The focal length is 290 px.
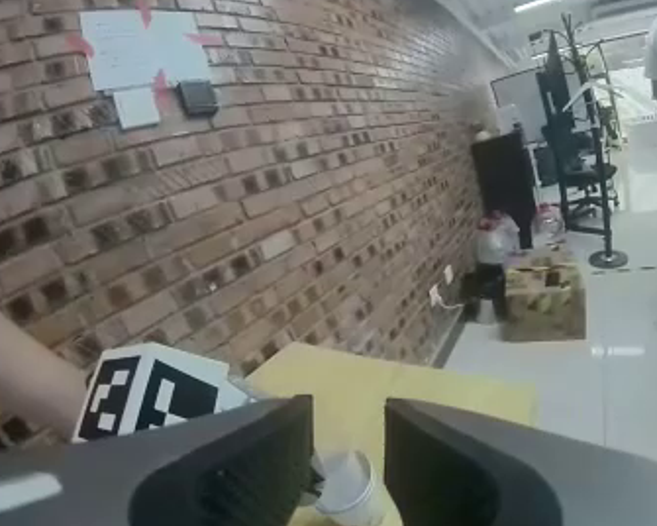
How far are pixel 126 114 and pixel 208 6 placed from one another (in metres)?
0.433

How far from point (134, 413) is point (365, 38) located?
1588 millimetres

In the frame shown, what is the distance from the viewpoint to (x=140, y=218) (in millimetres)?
563

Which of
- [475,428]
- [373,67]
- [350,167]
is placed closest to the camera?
[475,428]

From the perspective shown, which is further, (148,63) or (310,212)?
(310,212)

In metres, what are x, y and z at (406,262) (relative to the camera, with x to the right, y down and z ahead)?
(0.352, -0.004, 1.298)

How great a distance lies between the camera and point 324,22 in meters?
0.994

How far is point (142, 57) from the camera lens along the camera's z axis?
0.544m

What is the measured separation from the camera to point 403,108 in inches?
54.40

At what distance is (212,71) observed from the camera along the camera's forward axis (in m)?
0.674

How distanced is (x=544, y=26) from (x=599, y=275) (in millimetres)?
3743

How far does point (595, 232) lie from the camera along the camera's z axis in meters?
1.931

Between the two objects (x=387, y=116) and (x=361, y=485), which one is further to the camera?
(x=387, y=116)

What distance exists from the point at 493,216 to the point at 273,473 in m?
2.241

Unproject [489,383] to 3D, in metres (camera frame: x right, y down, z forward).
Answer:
(0.254, 0.195, 0.417)

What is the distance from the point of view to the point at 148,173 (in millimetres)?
574

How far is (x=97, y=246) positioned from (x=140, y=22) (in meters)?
0.542

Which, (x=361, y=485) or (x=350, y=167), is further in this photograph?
(x=350, y=167)

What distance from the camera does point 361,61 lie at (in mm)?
1156

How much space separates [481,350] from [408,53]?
1786 mm

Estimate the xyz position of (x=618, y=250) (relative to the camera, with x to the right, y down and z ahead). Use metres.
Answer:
(2.168, -0.080, 1.648)

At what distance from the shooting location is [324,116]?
970mm

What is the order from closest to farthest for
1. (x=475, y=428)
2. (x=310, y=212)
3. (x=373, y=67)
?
1. (x=475, y=428)
2. (x=310, y=212)
3. (x=373, y=67)
